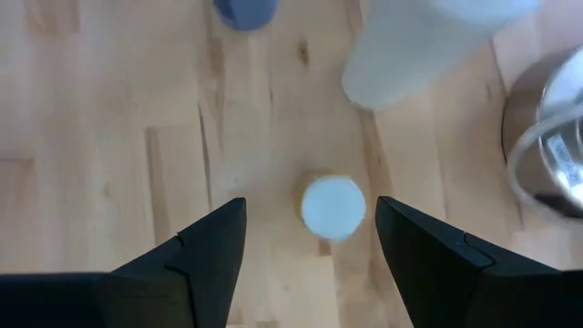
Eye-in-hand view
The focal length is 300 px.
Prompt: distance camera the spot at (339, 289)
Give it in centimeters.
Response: 21.9 cm

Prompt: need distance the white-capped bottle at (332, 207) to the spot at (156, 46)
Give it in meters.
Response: 0.193 m

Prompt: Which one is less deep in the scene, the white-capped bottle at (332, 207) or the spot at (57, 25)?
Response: The white-capped bottle at (332, 207)

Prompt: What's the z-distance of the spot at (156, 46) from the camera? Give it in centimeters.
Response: 22.8 cm

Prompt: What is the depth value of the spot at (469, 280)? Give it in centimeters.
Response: 6.0 cm

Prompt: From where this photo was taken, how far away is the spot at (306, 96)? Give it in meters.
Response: 0.225 m

